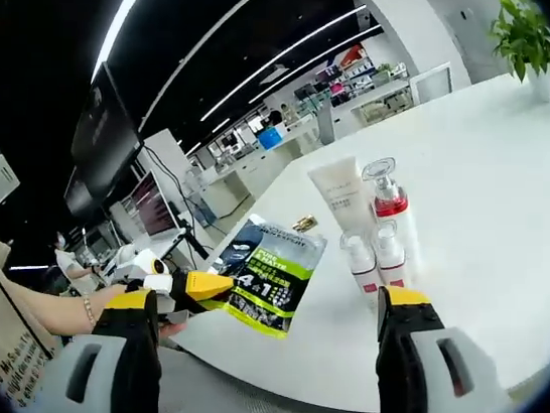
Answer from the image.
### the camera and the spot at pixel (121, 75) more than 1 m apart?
Yes

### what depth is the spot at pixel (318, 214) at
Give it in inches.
21.9 in

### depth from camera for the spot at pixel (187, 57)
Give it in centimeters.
228.3 cm

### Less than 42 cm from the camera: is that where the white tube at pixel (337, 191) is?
Yes

